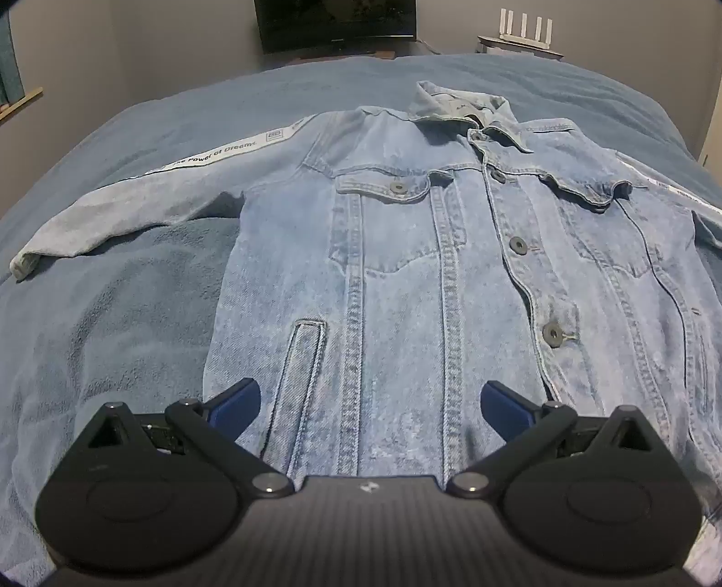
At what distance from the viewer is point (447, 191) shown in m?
0.316

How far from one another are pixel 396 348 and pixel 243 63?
1990mm

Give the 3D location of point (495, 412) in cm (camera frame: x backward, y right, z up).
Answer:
(-11.6, 5.0, -4.4)

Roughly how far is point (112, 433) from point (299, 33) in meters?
1.809

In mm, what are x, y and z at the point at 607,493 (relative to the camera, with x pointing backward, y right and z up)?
(-46, 49, -40)

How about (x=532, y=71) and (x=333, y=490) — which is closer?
(x=333, y=490)

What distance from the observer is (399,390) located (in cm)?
19.5

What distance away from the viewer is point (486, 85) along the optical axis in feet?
1.939

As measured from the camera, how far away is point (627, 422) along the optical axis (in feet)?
0.238

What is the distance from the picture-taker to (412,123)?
43.6cm

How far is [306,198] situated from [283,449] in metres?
0.226

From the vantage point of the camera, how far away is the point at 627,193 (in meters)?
0.306

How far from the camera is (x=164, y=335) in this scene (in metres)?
0.245

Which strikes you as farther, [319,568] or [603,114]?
[603,114]

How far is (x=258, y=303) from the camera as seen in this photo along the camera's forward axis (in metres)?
0.238

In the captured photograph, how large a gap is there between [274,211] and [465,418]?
0.231m

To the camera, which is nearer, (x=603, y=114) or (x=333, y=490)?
(x=333, y=490)

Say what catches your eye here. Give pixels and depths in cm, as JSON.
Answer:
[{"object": "slanted hand pocket", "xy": [307, 357], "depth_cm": 21.0}, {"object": "denim jacket", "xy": [407, 271], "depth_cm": 26.2}, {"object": "blue fleece blanket", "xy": [111, 316], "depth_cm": 25.9}]
